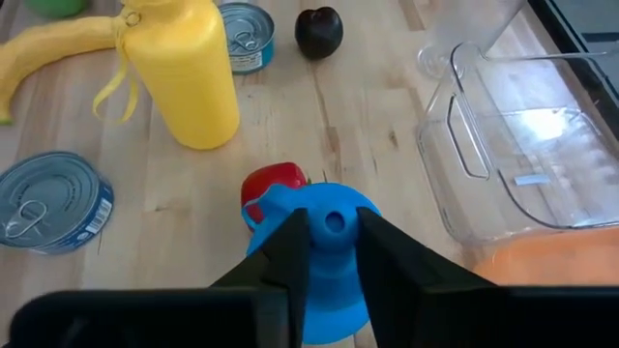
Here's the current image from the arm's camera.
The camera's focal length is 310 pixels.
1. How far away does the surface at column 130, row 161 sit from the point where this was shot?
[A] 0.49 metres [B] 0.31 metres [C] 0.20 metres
B
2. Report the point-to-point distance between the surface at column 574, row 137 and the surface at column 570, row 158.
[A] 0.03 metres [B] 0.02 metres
A
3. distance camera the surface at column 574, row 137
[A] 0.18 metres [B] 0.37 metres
B
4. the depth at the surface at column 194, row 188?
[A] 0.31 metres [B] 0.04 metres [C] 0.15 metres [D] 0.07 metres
A
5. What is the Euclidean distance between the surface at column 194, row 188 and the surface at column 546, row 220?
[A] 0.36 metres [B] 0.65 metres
A
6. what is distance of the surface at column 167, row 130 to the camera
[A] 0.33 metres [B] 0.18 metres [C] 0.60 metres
A
